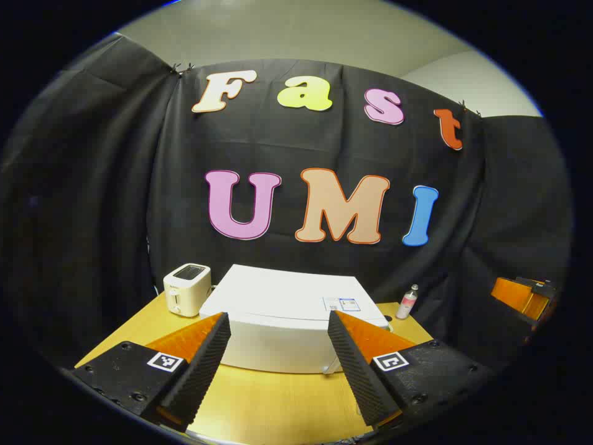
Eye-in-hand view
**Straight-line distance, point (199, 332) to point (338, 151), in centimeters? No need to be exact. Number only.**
77

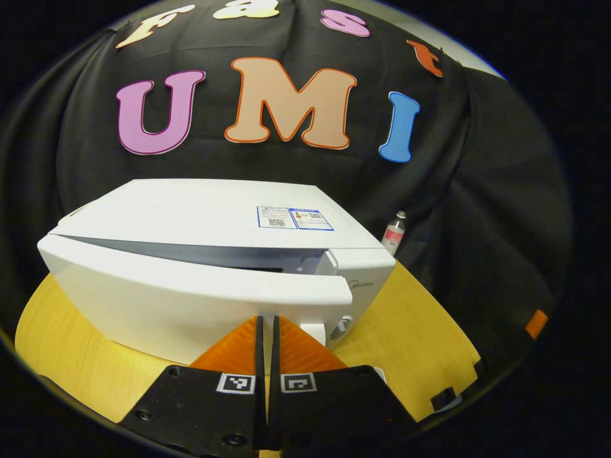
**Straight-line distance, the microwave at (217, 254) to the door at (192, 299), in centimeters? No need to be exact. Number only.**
5

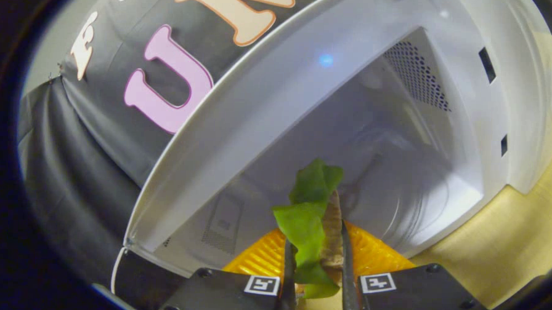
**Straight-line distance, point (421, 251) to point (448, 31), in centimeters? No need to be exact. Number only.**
23

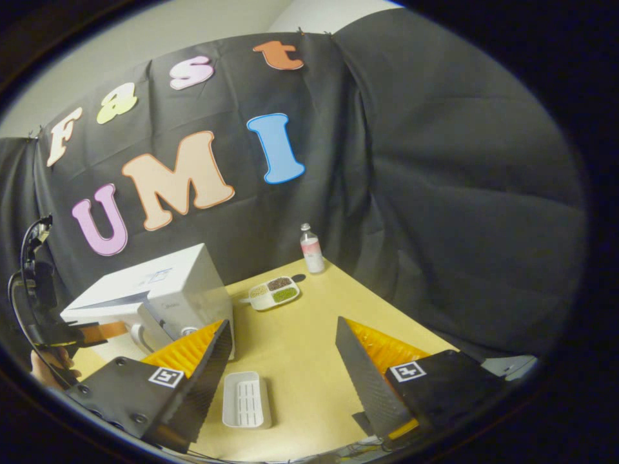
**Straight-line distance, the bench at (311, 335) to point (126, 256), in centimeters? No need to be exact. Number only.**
77

